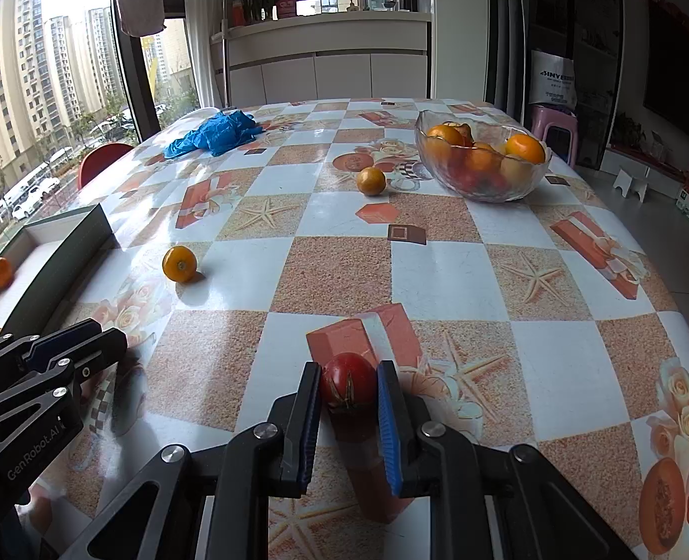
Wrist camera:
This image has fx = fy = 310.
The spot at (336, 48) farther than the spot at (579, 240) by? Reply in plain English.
The spot at (336, 48) is 1040 millimeters farther back.

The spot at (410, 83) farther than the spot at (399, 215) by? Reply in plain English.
The spot at (410, 83) is 1109 millimeters farther back.

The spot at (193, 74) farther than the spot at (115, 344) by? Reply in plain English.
The spot at (193, 74) is 1176 millimeters farther back.

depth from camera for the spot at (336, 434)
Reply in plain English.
I'd say 110 millimeters.

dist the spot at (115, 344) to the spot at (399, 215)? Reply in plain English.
Straight line: 204 millimeters.

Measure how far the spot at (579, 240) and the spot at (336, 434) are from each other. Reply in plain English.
Straight line: 226 millimeters.

